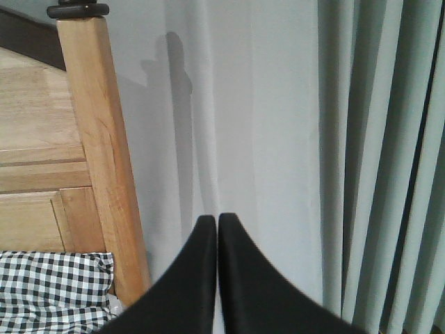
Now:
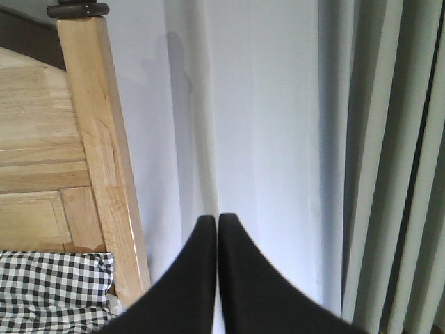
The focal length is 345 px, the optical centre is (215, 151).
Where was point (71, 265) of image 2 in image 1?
[71, 265]
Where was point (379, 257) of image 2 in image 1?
[380, 257]
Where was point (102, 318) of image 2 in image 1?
[102, 318]
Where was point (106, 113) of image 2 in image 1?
[105, 113]
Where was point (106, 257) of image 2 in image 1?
[106, 257]
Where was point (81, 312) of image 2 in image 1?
[81, 312]
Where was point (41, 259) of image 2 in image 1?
[41, 259]
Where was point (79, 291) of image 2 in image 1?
[79, 292]
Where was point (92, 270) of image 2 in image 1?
[92, 270]
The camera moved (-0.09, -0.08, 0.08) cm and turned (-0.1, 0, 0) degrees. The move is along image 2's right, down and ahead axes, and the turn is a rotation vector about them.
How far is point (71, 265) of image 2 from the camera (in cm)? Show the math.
Same point in image 1: (71, 265)
Lens distortion: small
With the camera's turn undone = (71, 265) rotated by (0.1, 0, 0) degrees = (71, 264)
Parallax in y = 264 - 265 = -1 px, too small to triangulate
Depth by eye: about 69.6 cm
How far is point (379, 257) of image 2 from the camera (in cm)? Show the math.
Same point in image 1: (380, 257)
Lens distortion: small
With the camera's turn undone = (380, 257) rotated by (0.1, 0, 0) degrees = (380, 256)
Parallax in x = 380 - 379 = 1 px, too small to triangulate
Depth by eye: about 96.1 cm
